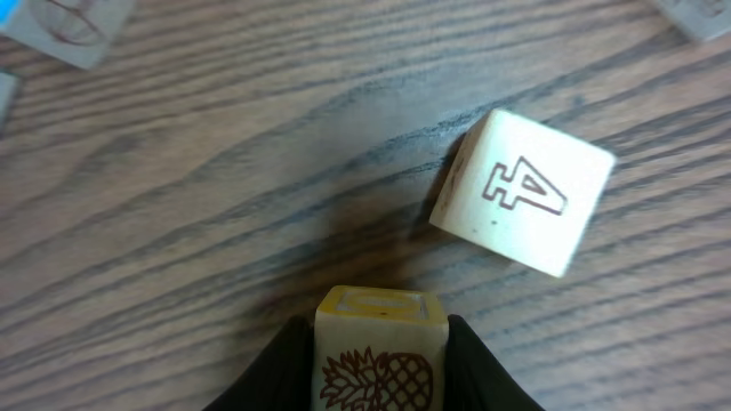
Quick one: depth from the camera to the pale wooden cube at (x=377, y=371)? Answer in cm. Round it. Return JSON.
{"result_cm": 8}

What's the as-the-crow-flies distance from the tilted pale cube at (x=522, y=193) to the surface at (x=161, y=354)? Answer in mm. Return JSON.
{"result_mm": 120}

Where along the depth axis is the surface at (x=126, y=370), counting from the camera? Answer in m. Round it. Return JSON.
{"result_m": 0.12}

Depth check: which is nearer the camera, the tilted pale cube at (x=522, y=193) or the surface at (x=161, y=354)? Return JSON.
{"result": "tilted pale cube at (x=522, y=193)"}

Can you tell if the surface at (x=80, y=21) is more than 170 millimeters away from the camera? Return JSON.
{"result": false}

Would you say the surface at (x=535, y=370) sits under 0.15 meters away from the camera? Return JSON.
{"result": true}

